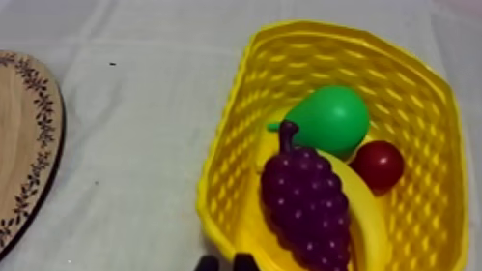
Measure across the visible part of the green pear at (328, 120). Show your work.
Physical span ≈ 6.3 cm
Edge pixels: (305, 98), (356, 148)
Span in pixels = √((356 − 305)² + (148 − 98)²) = 71 px
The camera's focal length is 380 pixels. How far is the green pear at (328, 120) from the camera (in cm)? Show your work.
Depth = focal length × physical span ÷ span in pixels = 380 × 6.3 ÷ 71 = 33.7 cm
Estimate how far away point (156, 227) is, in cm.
31.2
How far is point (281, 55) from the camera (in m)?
0.308
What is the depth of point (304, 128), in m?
0.326
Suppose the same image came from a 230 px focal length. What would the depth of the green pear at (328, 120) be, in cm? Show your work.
Depth = focal length × physical span ÷ span in pixels = 230 × 6.3 ÷ 71 = 20.4 cm
